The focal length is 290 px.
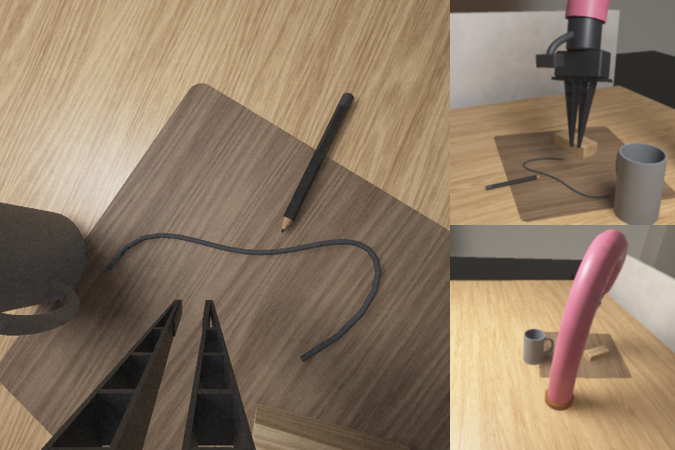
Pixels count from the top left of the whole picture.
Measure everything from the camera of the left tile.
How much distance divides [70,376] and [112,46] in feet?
0.889

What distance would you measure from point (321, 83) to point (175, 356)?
0.227 meters

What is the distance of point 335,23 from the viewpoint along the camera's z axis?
217mm

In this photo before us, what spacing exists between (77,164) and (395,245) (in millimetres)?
251

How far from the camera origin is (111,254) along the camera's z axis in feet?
0.756

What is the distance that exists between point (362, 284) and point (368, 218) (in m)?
0.045

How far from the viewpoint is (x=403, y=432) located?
184mm

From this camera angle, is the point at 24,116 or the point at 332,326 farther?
the point at 24,116

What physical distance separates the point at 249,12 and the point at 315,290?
0.219m

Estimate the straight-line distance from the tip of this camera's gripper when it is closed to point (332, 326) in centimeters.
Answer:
10.4

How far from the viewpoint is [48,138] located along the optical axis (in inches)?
9.89

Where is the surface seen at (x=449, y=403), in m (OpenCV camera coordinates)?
(0.141, 0.112, 0.181)

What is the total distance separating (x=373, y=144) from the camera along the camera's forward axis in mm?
204

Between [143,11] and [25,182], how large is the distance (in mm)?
177

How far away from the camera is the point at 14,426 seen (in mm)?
231

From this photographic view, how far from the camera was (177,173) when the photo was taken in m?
0.227

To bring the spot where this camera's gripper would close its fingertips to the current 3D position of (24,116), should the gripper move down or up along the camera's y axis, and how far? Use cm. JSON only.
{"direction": "up", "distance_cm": 13.8}

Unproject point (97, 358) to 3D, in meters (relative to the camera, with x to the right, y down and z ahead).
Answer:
(-0.098, 0.102, 0.224)

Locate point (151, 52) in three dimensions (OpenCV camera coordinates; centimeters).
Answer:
(-6.1, -14.2, 24.2)

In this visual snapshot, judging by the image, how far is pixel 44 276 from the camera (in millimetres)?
195

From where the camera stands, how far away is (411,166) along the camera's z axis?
0.199 m
